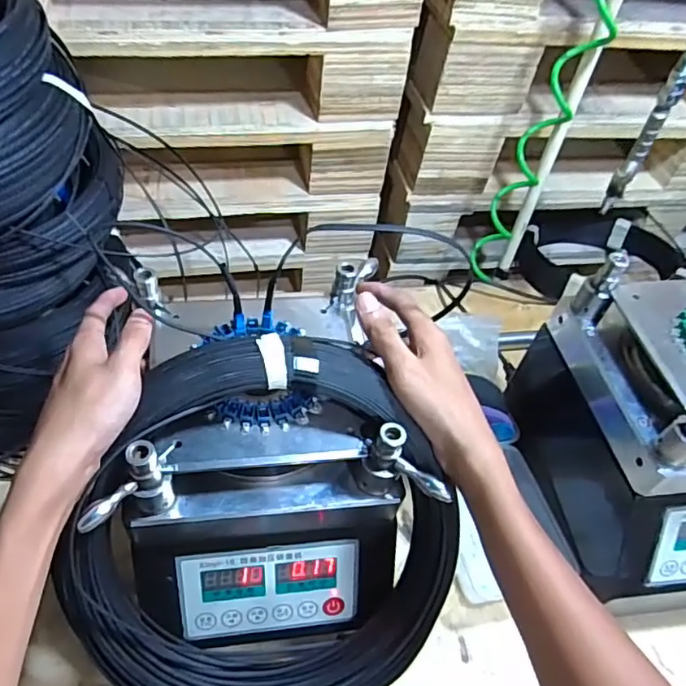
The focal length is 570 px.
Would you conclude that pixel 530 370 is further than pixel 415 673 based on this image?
Yes

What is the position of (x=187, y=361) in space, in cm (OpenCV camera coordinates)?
(-11.1, 1.5, 39.5)

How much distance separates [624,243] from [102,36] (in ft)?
3.081

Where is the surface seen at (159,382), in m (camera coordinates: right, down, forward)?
(-0.128, 0.029, 0.384)

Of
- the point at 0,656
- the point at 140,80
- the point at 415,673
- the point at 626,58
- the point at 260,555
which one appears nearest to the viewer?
the point at 0,656

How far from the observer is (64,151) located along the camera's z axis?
552mm

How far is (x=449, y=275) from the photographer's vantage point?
3.665 feet

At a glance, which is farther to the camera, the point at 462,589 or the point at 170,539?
the point at 462,589

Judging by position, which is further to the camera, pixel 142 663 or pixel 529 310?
pixel 529 310

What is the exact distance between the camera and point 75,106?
58.0 cm

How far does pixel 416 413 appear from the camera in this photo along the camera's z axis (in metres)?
0.407

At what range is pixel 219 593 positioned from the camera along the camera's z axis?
448mm

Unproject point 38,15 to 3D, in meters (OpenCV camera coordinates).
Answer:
(-0.290, -0.304, 0.557)

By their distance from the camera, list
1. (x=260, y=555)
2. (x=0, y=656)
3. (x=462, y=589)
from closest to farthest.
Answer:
(x=0, y=656) → (x=260, y=555) → (x=462, y=589)

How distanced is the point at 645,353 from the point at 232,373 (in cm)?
38.2

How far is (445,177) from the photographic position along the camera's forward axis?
95.5 cm

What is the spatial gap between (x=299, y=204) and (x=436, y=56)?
285mm

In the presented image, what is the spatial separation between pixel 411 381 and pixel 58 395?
238 mm

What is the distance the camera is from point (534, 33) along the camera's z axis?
0.833m

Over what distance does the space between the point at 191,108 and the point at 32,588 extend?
72.8cm

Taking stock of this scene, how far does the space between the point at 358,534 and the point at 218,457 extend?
15.5cm

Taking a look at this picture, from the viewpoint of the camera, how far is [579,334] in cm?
61.1

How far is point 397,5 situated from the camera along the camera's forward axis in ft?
2.554
